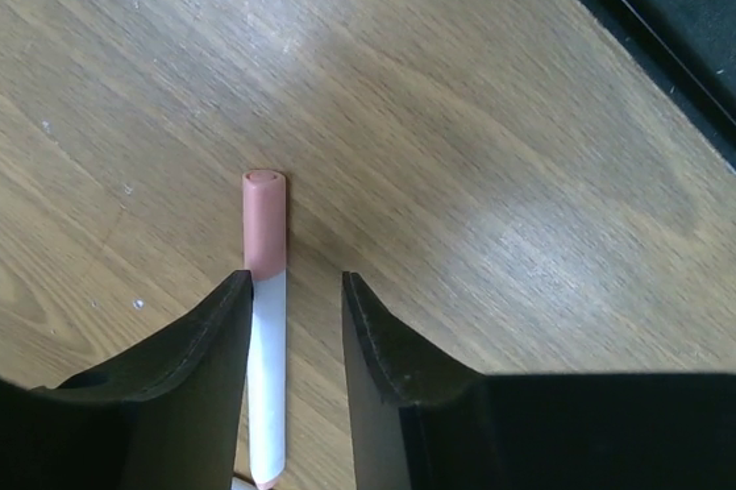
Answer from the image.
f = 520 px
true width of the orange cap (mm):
13
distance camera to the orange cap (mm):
149
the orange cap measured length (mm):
33
